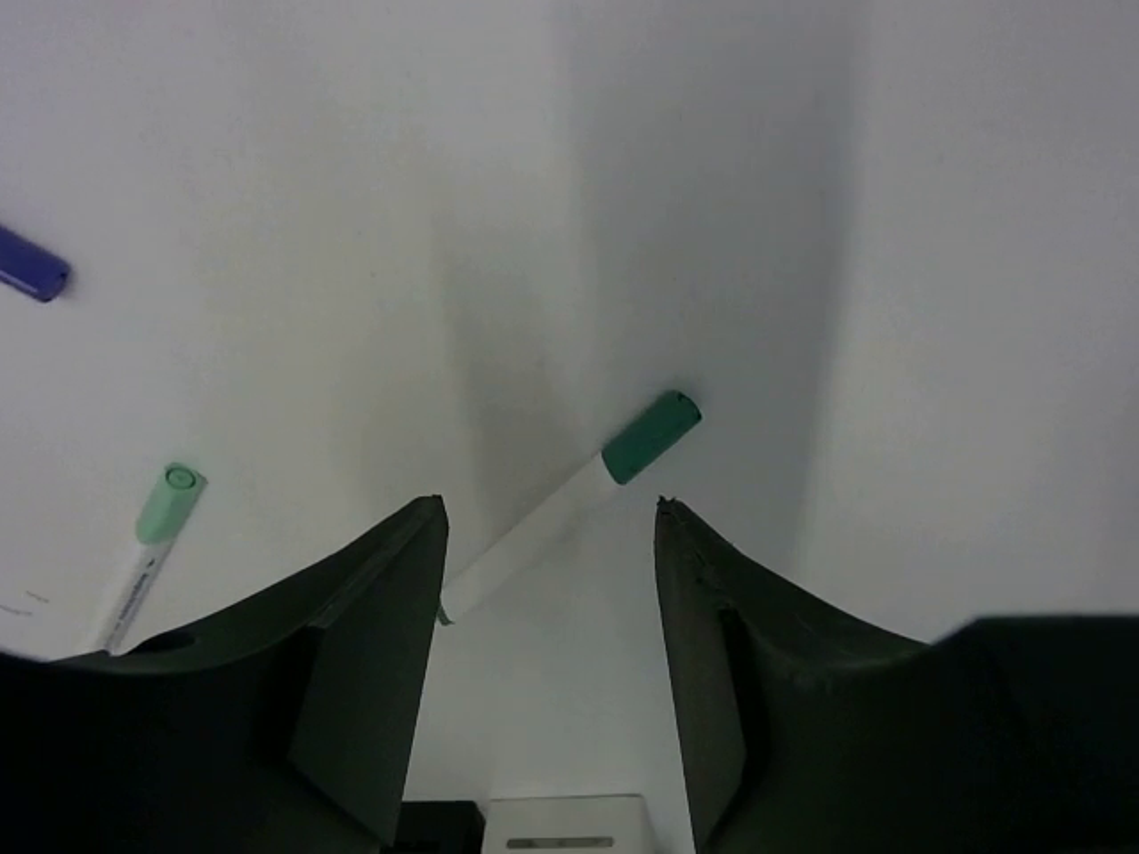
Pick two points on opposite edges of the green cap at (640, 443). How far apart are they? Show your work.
Real size ≈ 3.1 cm
Opposite edges: (609, 471), (689, 400)
Apparent size = √((689 - 609)² + (471 - 400)²) = 107 px
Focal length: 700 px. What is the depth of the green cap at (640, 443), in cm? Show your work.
Depth = focal length × real size / apparent size = 700 × 3.1 / 107 = 20.3 cm
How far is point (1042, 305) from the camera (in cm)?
17.7
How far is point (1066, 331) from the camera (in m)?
0.18
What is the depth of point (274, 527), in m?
0.24
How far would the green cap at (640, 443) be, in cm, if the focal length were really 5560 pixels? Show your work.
Depth = focal length × real size / apparent size = 5560 × 3.1 / 107 = 161.1 cm
